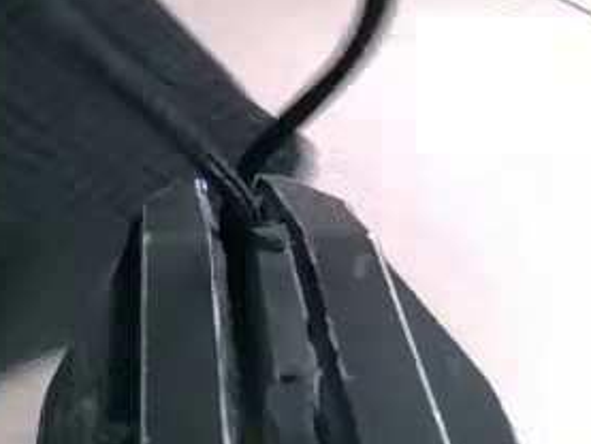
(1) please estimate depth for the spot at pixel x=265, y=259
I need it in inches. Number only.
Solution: 3.1
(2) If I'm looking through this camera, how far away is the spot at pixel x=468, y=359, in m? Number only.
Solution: 0.074
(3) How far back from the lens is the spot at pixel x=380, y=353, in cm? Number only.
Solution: 6.9
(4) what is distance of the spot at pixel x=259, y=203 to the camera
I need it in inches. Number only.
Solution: 3.5
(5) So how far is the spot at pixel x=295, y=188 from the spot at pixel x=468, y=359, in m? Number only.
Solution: 0.025
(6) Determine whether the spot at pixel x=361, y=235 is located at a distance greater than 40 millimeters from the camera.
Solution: Yes
